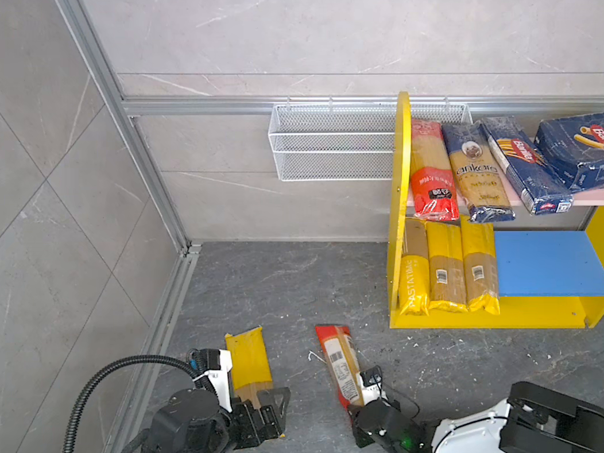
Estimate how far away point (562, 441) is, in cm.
49.9
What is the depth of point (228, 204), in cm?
116.8
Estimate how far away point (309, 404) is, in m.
0.922
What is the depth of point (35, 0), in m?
0.715
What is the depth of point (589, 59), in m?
0.880
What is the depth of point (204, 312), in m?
1.077
